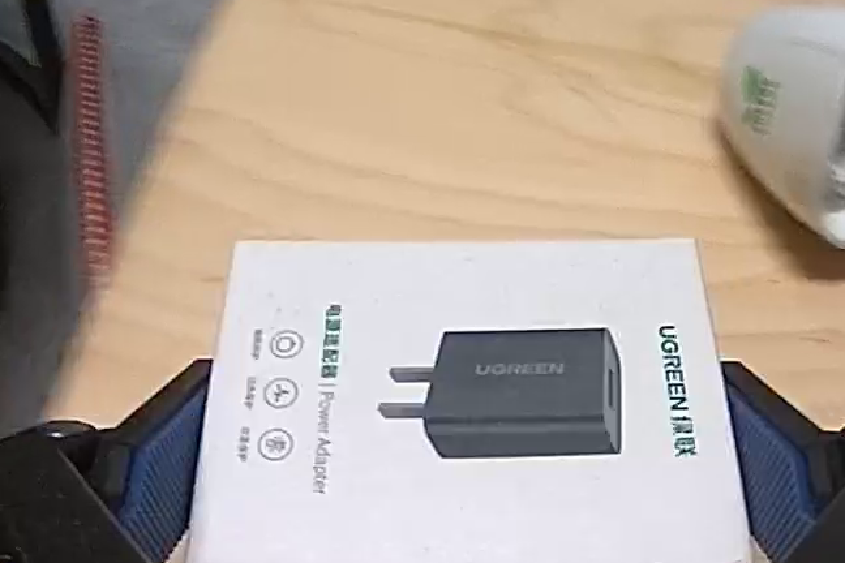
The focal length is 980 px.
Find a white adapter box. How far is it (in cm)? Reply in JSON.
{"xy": [470, 411], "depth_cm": 12.6}
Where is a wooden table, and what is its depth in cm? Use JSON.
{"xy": [476, 78], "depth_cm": 26.3}
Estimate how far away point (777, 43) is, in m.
0.217
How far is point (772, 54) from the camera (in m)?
0.218
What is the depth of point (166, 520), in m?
0.111
